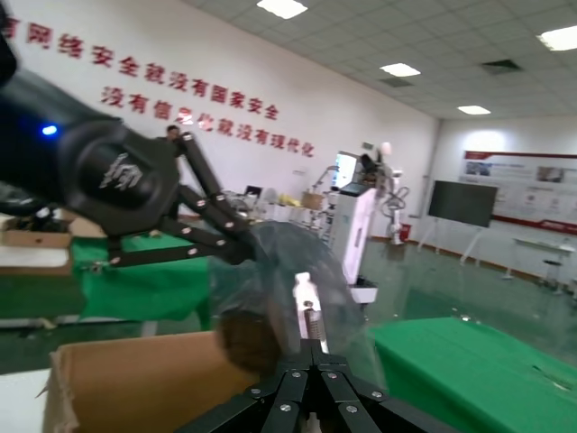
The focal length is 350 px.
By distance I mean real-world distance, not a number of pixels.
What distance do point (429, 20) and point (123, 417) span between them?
496.5 cm

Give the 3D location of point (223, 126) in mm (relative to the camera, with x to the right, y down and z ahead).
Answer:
(-1087, -1487, 5706)

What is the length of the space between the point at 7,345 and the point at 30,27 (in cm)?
426.5

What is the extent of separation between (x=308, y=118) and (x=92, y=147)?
644.9 cm

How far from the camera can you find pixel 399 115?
7354 mm

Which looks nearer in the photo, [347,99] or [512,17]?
[512,17]

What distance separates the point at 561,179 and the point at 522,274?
175.2cm

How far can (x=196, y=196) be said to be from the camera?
263mm

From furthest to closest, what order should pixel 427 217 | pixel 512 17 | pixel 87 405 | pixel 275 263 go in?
pixel 427 217
pixel 512 17
pixel 87 405
pixel 275 263

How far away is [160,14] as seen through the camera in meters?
4.961

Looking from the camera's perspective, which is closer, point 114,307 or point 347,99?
point 114,307

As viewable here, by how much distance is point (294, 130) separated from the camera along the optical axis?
630.3 cm

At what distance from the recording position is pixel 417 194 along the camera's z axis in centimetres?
776.7

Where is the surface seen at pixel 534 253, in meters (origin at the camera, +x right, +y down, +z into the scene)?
(4.222, 0.608, 6.056)

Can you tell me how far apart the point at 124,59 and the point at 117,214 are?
557.5cm

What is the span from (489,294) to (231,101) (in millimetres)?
4789

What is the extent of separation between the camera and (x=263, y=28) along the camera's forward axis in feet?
17.648

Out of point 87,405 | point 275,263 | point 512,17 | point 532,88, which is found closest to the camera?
point 275,263

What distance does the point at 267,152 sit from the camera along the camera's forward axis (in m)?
6.151

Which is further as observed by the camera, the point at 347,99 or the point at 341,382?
the point at 347,99

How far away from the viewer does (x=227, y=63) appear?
218.86 inches

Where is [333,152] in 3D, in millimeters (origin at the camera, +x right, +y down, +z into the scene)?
(813, -1273, 6748)

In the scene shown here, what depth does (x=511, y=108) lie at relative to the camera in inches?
247.44
